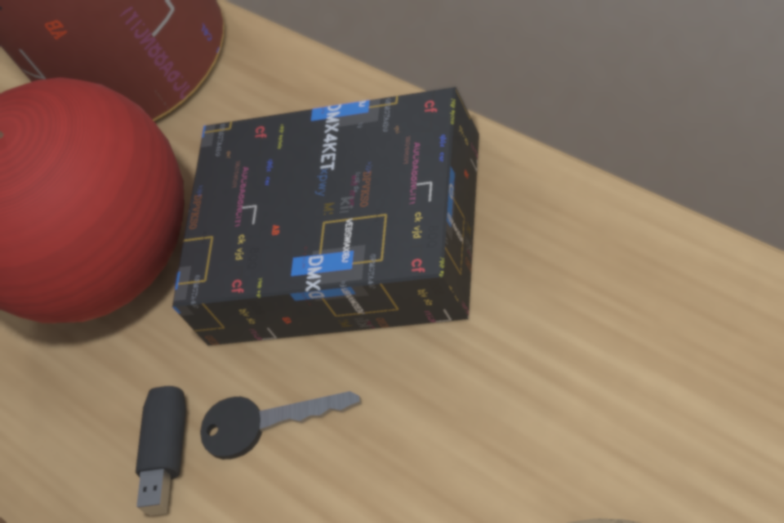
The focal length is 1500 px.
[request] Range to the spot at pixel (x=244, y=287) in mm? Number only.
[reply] 466
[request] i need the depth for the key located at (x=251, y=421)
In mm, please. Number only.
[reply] 470
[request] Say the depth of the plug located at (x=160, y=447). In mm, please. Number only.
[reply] 467
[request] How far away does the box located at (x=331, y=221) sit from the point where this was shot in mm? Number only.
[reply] 468
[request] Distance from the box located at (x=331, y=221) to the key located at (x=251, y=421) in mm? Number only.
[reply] 67
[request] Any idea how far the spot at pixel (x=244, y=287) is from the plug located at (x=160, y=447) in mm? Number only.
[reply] 56
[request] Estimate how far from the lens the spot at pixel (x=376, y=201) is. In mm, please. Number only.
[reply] 466
